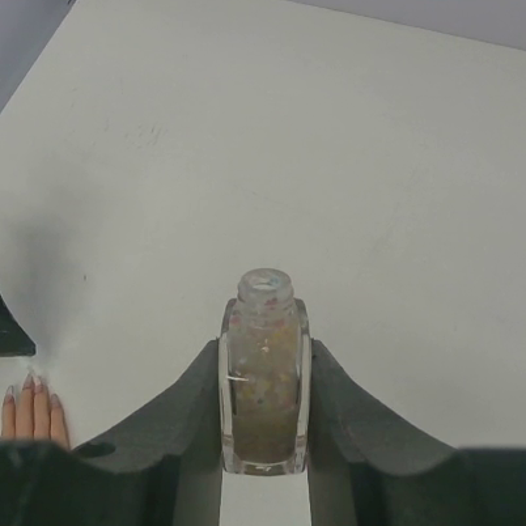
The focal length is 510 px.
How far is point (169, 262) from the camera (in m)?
0.576
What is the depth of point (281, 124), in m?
0.589
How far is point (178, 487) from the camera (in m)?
0.068
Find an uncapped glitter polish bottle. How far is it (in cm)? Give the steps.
Position in the image: (264, 376)
Opposite edges: (265, 268), (265, 475)
Size in pixels = 475 - 268 = 207 px
Real size ≈ 4.9 cm
Depth = focal length * real size / size in pixels = 510 * 4.9 / 207 = 12.1 cm
